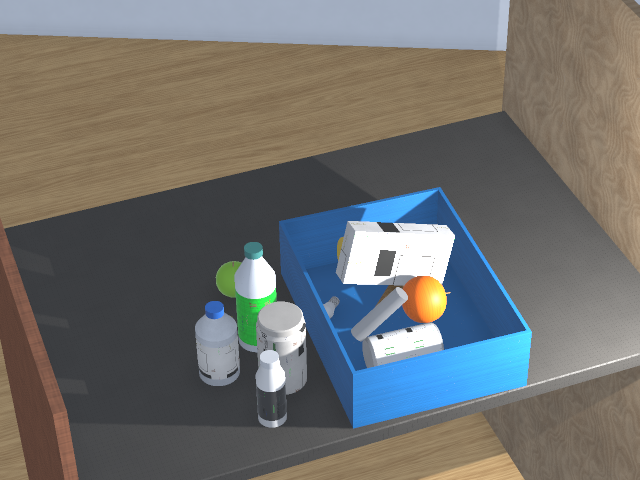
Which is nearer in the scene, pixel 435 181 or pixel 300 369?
pixel 300 369

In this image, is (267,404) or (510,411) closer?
(267,404)

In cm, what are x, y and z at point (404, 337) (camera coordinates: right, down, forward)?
(13.8, 15.9, 249.7)

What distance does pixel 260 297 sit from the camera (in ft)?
8.19

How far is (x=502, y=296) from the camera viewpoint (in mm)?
2507

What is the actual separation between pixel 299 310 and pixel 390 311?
0.15 meters

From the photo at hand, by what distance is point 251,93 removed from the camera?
186.86 inches

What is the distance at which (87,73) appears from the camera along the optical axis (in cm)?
484.8

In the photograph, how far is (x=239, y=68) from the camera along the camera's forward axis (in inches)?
191.21

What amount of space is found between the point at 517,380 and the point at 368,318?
263 millimetres

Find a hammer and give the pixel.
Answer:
(380, 311)

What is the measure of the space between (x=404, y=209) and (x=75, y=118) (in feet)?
7.08

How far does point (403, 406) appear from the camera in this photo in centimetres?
244.0

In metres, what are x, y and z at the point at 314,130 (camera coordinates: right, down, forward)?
(-0.017, -0.329, 4.588)

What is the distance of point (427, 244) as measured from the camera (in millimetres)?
2541

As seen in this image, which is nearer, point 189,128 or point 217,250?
point 217,250

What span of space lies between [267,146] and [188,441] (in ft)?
7.19

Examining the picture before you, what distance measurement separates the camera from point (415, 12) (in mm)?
4851

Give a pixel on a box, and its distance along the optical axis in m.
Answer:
(393, 252), 2.526 m
